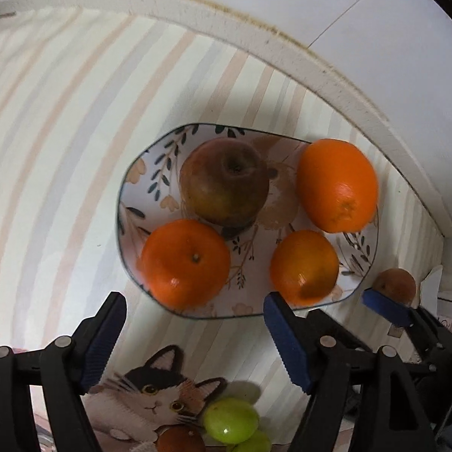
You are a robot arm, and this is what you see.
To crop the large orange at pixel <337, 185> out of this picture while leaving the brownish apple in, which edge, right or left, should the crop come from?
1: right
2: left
1
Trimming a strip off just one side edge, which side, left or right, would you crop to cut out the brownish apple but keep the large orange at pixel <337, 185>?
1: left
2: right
1
